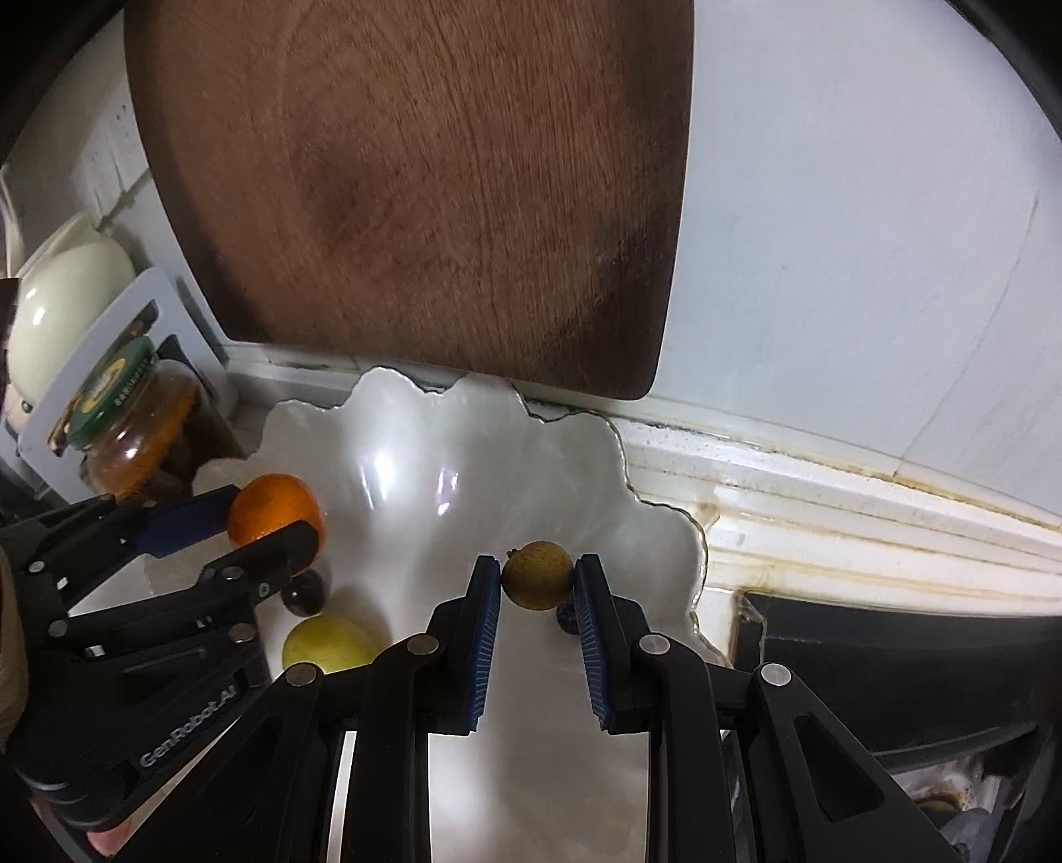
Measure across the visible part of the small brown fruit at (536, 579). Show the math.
True size: about 2.2 cm
Edges: (533, 609), (540, 540)
Apparent size = sqrt((540 - 533)^2 + (609 - 540)^2) = 69 px
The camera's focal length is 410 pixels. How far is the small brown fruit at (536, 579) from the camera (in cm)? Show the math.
Distance from the camera = focal length * true size / apparent size = 410 * 2.2 / 69 = 13.1 cm
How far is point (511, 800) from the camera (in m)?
0.134
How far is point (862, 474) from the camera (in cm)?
17.7
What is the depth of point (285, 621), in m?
0.190
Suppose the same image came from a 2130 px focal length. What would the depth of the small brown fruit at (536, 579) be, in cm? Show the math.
Distance from the camera = focal length * true size / apparent size = 2130 * 2.2 / 69 = 67.9 cm
